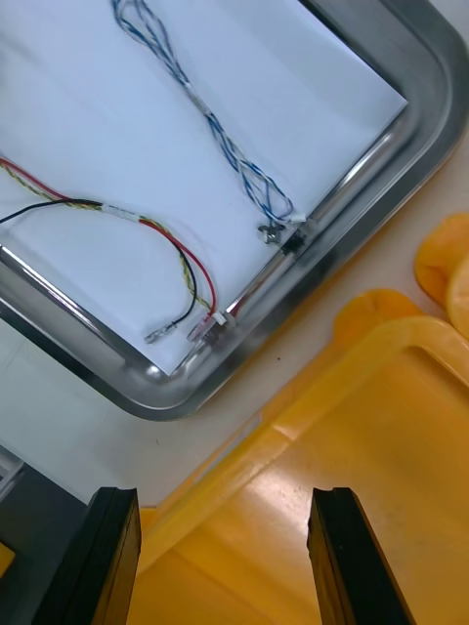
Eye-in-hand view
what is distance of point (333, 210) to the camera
~21.1 cm
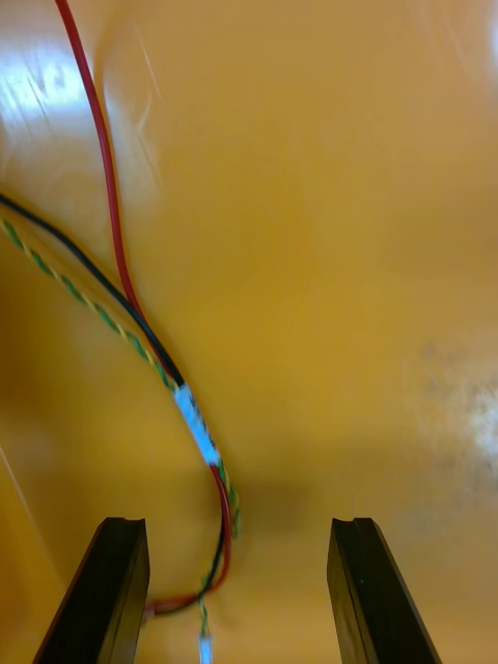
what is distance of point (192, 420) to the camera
~11.4 cm
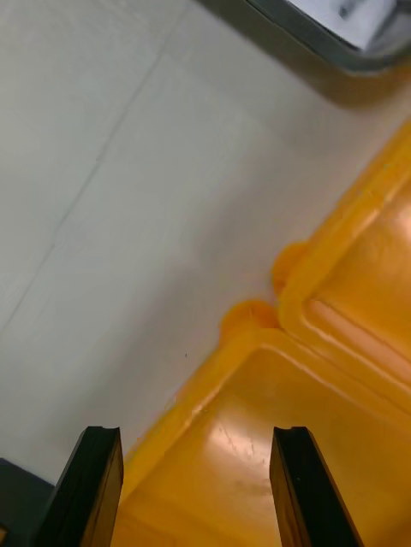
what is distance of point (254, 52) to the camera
~22.2 cm
